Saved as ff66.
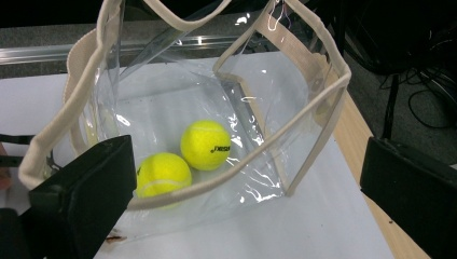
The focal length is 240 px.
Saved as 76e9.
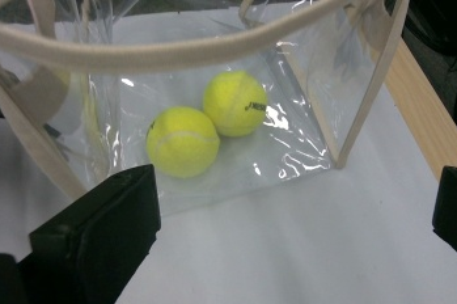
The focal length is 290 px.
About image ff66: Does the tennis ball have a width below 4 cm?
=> No
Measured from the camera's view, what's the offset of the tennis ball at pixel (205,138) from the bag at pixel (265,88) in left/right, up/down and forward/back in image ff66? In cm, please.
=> Left 9.6 cm, down 8.5 cm, back 11.5 cm
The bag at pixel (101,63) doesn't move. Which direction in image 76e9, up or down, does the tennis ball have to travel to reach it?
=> Up
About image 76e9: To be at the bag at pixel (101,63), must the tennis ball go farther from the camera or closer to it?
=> Closer
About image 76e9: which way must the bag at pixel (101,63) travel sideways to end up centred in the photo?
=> Right
